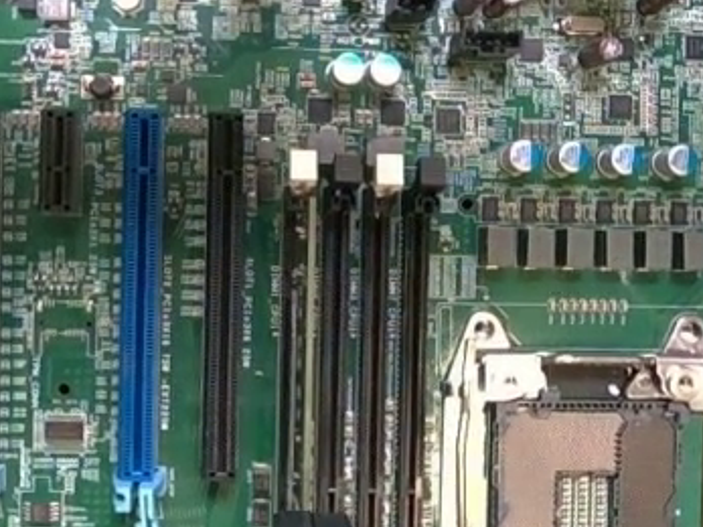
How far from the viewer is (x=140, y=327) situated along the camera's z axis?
19.3 centimetres

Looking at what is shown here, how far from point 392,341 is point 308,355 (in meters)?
0.022

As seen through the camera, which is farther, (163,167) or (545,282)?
(545,282)

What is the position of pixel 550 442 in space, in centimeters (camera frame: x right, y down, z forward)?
(5.2, 4.7, 21.9)

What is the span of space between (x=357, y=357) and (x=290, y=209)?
0.138 feet

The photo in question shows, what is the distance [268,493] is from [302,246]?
0.213 feet

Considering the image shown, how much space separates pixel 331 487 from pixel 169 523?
0.043 meters

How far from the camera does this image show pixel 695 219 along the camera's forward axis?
0.226m

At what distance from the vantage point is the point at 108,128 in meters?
0.198

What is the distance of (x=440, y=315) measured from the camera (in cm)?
21.4

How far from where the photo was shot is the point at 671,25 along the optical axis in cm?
22.3

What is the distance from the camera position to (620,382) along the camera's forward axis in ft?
0.729

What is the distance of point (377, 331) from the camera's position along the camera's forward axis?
0.689 feet

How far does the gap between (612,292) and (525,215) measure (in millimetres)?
31

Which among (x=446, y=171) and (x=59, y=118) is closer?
(x=59, y=118)

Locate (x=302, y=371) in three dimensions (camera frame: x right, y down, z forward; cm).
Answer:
(-1.3, 2.8, 20.7)

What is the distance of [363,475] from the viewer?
21.0 centimetres

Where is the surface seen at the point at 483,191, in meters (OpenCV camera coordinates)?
(0.034, -0.019, 0.215)

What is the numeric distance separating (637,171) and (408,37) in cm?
7.1

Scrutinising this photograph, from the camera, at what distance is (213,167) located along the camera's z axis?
0.196m

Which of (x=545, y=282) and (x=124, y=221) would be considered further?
(x=545, y=282)
